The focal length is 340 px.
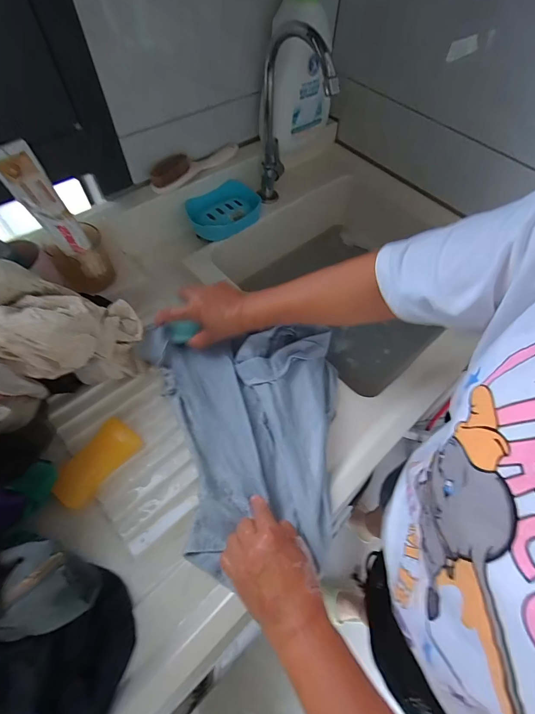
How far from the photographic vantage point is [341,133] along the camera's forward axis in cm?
80.6

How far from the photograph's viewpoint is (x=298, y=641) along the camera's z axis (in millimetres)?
292

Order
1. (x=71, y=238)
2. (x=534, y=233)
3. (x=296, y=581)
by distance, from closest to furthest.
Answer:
(x=534, y=233) < (x=296, y=581) < (x=71, y=238)

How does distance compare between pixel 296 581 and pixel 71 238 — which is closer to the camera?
pixel 296 581

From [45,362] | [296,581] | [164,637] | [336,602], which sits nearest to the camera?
[296,581]

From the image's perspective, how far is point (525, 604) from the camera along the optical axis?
0.168m

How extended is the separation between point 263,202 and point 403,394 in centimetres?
48.6

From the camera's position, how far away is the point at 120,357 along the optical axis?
0.496 meters

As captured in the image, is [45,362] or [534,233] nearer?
[534,233]

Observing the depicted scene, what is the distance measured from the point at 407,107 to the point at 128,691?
0.957 meters

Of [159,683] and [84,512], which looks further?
[84,512]

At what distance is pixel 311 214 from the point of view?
770 mm

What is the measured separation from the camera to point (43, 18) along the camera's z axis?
16.72 inches

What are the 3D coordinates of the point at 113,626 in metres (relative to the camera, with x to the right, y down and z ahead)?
(-0.154, 0.271, 0.362)

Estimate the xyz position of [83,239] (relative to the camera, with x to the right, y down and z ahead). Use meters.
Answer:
(-0.284, -0.184, 0.538)

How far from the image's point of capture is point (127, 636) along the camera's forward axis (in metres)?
0.361

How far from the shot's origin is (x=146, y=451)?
46.1 centimetres

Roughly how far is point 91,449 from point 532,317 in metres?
0.492

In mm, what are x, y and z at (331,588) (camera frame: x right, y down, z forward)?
(203, 717, 1077)

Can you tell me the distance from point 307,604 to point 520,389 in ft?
0.840

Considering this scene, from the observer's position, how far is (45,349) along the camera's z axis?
0.403 meters

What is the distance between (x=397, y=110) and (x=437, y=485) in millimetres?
726

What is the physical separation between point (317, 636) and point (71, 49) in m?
0.732
